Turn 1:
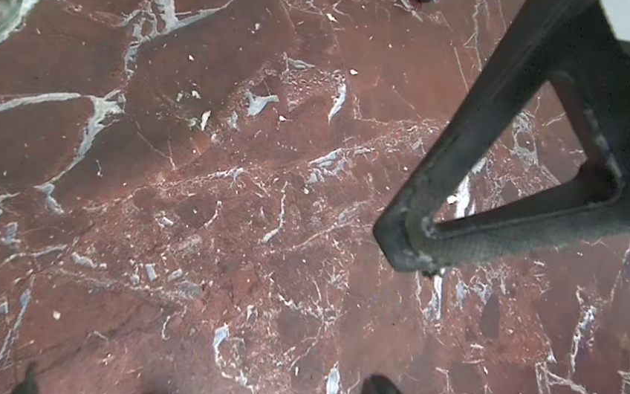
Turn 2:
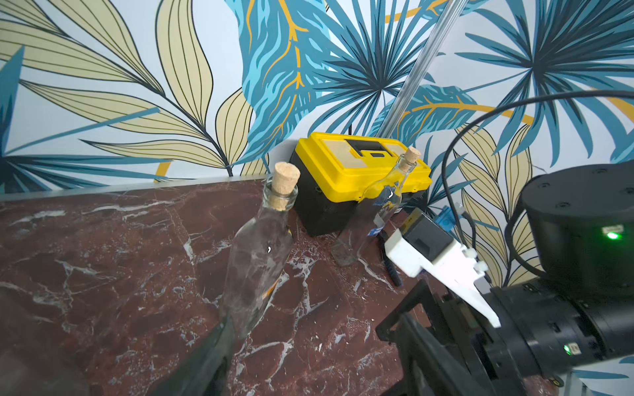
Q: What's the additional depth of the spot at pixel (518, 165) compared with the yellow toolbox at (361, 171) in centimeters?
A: Approx. 9.8 cm.
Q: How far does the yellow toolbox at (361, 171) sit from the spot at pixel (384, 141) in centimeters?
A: Approx. 22.6 cm.
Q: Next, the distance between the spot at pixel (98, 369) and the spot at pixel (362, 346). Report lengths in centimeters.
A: Approx. 36.6 cm.
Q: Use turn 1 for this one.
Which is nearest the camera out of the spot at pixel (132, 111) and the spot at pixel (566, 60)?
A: The spot at pixel (566, 60).
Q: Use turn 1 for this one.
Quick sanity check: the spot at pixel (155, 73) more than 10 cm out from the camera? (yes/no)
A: Yes.
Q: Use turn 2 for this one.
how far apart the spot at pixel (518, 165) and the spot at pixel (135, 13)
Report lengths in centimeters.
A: Approx. 81.8 cm.
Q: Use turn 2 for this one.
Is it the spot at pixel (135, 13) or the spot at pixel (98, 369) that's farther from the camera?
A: The spot at pixel (135, 13).
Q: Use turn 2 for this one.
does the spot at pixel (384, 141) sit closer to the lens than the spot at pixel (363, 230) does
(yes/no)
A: No.
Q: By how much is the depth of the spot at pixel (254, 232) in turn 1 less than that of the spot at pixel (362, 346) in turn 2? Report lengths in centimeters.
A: 12.5 cm.
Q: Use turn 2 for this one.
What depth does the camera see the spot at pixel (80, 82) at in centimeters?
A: Approx. 33.6 cm.
